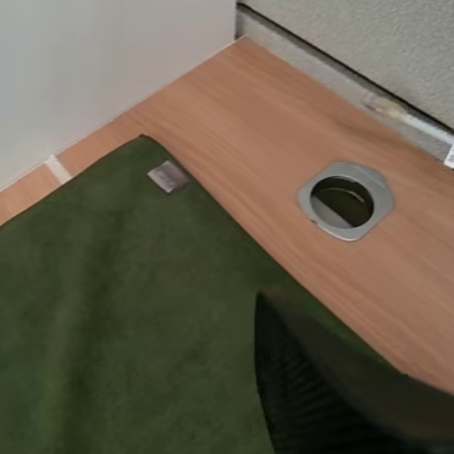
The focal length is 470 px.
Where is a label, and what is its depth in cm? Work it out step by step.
Position in the image: (169, 177)
Opposite edges: (157, 166), (179, 188)
Size in pixels = √((179 - 157)² + (188 - 166)²) = 31 px
Actual size ≈ 3.1 cm
Depth = focal length · actual size / size in pixels = 470 · 3.1 / 31 = 47.0 cm
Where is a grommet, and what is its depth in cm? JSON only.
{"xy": [344, 203], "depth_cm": 42.8}
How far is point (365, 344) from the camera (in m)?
0.352
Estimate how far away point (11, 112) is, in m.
0.394
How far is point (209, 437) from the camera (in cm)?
32.3
